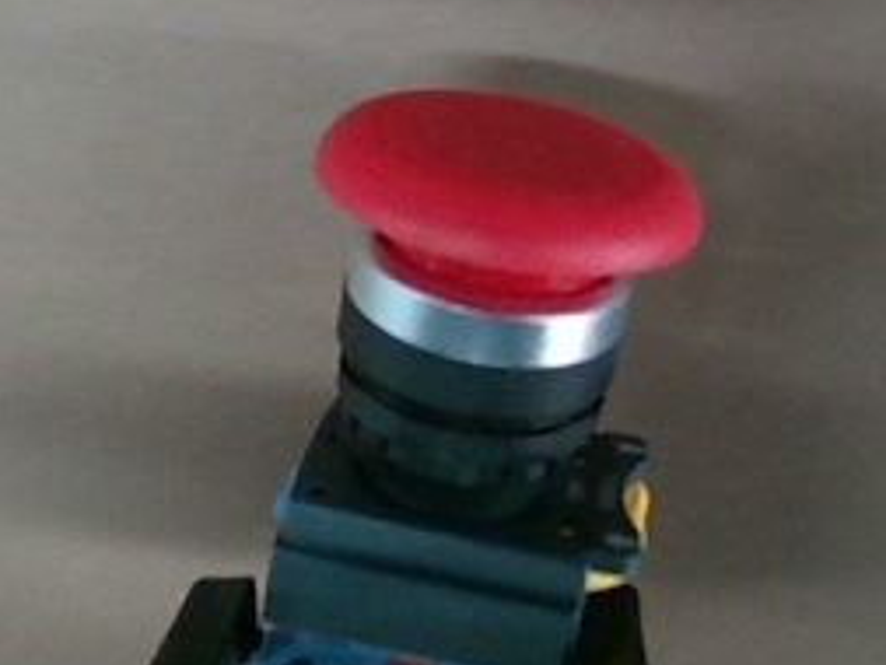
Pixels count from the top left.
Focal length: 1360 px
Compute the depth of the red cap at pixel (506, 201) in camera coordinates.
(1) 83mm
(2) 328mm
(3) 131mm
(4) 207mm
3
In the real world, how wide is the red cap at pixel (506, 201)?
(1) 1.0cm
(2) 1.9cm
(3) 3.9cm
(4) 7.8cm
3
